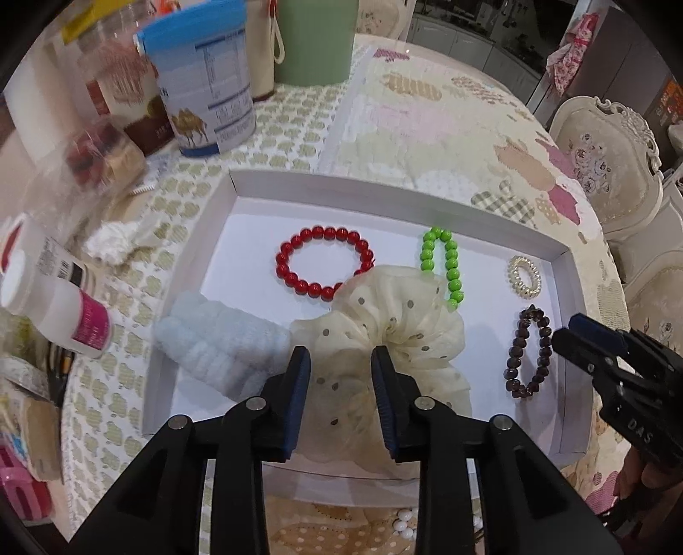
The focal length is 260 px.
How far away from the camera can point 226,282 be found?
179mm

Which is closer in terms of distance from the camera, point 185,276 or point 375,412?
point 375,412

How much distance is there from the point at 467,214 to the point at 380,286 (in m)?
0.112

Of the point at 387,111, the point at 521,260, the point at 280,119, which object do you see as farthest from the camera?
the point at 387,111

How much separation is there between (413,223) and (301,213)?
3.72 inches

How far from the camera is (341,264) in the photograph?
19.2cm

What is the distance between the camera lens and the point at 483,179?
0.848 feet

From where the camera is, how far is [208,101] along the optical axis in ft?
0.579

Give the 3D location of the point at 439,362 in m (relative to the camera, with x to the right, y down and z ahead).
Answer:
(0.057, 0.044, 0.141)

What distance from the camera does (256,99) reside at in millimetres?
276

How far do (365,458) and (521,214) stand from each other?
291 millimetres

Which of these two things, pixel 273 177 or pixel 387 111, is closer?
pixel 273 177

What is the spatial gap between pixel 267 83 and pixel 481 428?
0.405 meters

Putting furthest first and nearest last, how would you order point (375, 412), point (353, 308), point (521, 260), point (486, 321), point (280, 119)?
point (280, 119) → point (521, 260) → point (486, 321) → point (353, 308) → point (375, 412)

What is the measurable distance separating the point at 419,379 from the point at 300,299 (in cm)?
9.4

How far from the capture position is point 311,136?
25.3cm

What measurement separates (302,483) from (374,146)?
307 millimetres

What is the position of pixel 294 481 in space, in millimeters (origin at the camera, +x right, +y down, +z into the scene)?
(-28, 115, 123)

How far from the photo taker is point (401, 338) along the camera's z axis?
0.479 feet

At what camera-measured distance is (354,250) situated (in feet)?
0.649

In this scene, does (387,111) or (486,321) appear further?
(387,111)

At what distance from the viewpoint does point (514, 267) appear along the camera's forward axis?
20.4 cm

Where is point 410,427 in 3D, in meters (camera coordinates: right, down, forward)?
(0.021, 0.043, 0.070)
